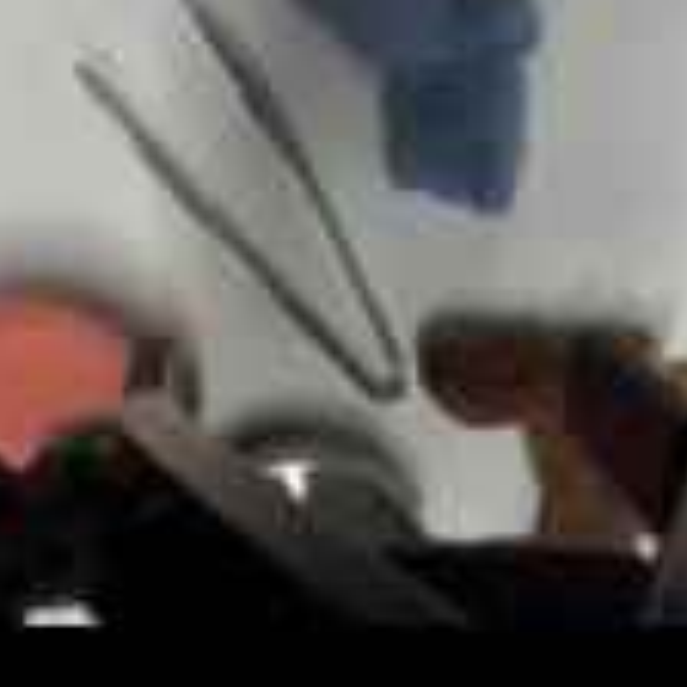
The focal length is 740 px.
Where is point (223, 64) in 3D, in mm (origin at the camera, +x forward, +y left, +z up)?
(339, 56, 134)

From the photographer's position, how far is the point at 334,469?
397 mm

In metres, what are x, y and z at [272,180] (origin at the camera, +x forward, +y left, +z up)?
(0.367, 0.035, 0.082)

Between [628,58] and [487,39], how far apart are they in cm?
9.9

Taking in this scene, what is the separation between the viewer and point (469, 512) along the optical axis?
459 millimetres

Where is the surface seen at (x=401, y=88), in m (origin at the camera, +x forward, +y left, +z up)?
(0.323, -0.026, 0.112)

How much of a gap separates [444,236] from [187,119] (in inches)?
5.65

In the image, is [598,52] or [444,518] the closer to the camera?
[598,52]

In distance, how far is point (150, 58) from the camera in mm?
336

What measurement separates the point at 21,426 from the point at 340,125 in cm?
24.0

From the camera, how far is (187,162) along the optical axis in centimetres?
35.8

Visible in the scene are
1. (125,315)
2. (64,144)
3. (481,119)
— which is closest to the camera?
(481,119)

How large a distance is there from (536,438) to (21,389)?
283 millimetres

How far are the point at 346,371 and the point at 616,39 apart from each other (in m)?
0.21

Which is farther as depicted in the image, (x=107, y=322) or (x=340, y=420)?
(x=340, y=420)

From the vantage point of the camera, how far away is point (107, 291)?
38.1 centimetres

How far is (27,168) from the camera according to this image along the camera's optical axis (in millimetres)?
350

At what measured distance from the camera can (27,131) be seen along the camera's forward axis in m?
0.34

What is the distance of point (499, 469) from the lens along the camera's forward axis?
1.473ft

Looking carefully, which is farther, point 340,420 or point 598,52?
point 340,420

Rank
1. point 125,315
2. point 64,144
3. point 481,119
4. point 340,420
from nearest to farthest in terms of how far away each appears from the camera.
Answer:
point 481,119 < point 64,144 < point 125,315 < point 340,420

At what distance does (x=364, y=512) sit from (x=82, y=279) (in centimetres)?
19.8

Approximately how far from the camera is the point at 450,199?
12.93 inches
